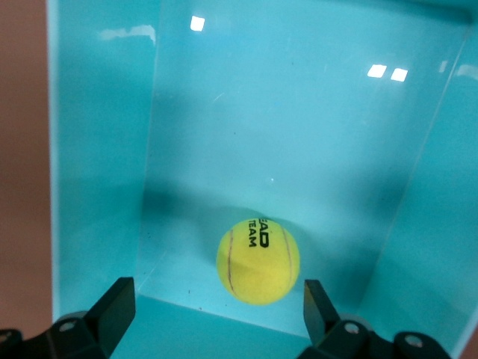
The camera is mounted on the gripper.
1. Does the width of the tennis ball exceed 1.9 inches? Reply YES or NO.
YES
2. What depth does the camera see the blue bin at?
The camera is 7.1 inches from the blue bin.
3. dist the blue bin located at (97, 149) to the tennis ball located at (258, 262)?
approx 5.0 inches
